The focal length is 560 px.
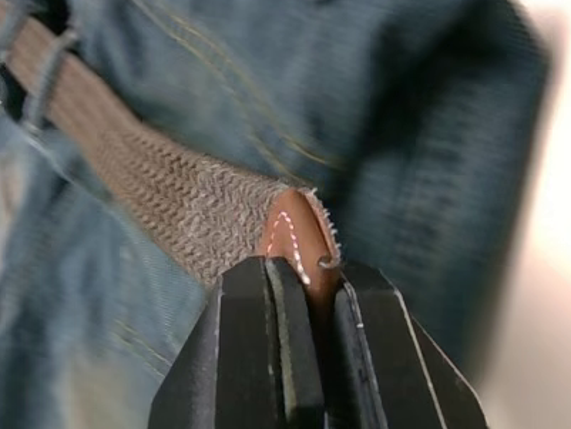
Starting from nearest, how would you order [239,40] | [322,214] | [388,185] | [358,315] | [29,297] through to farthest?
[358,315], [322,214], [388,185], [239,40], [29,297]

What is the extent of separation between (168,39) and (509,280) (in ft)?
0.471

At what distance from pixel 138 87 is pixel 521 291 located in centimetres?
15.0

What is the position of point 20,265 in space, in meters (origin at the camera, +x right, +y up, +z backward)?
(-0.123, -0.024, -0.257)

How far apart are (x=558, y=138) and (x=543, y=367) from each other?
0.047 meters

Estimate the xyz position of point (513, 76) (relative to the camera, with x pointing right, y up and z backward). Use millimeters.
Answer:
(51, 31, -127)

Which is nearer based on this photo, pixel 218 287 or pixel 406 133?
pixel 218 287

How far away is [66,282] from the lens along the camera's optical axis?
0.241 meters

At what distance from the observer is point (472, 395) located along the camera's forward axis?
2.51 inches

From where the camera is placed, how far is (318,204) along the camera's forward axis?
0.097 metres

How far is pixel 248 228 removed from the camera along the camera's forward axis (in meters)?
0.125

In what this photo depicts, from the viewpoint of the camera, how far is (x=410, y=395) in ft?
0.201

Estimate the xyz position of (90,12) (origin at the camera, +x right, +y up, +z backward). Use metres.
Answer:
(-0.079, 0.082, -0.230)

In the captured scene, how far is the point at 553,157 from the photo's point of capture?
0.119 metres

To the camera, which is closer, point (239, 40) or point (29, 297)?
point (239, 40)

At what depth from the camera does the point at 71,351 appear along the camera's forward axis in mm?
226

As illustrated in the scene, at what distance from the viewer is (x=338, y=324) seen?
7.5 cm

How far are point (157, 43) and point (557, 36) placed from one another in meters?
0.136

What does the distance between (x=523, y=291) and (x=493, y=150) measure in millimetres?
32

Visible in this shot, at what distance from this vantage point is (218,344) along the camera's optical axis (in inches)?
2.58

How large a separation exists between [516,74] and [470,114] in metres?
0.013

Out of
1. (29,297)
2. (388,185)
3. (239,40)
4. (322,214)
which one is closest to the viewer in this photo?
(322,214)

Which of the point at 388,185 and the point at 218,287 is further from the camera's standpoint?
the point at 388,185
